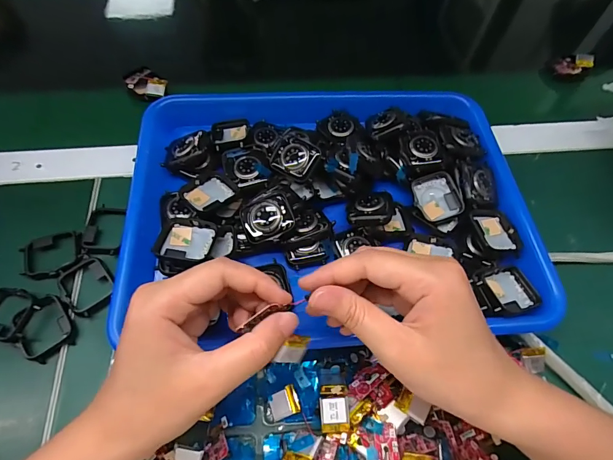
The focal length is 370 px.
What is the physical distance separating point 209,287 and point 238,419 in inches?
4.71

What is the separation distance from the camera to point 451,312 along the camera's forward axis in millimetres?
185

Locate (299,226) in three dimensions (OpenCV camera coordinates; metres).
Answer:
(-0.006, -0.003, 0.300)

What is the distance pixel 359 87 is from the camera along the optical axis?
2.173 meters

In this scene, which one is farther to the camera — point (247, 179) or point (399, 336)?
point (247, 179)

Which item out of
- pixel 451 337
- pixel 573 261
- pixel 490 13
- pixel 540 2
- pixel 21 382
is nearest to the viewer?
pixel 451 337

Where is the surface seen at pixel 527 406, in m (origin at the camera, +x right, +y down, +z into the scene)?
(0.114, 0.091, 0.193)

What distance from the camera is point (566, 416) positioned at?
0.195m

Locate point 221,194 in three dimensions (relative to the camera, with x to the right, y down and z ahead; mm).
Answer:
(-71, -29, 313)

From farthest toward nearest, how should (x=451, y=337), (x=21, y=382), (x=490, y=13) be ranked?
(x=490, y=13) > (x=21, y=382) > (x=451, y=337)

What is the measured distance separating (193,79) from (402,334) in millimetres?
1334

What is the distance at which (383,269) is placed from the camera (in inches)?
7.78

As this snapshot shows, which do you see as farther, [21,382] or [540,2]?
[540,2]

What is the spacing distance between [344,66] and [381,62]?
21.0 cm

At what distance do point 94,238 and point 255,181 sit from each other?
0.147 m

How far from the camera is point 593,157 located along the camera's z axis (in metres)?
0.371

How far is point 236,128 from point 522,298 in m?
0.289

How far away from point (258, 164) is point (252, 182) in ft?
0.058

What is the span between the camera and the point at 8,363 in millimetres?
272

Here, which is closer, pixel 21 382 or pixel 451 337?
pixel 451 337

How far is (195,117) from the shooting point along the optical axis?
377 millimetres

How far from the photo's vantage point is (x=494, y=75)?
1.746 m

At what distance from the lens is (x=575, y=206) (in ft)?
1.174
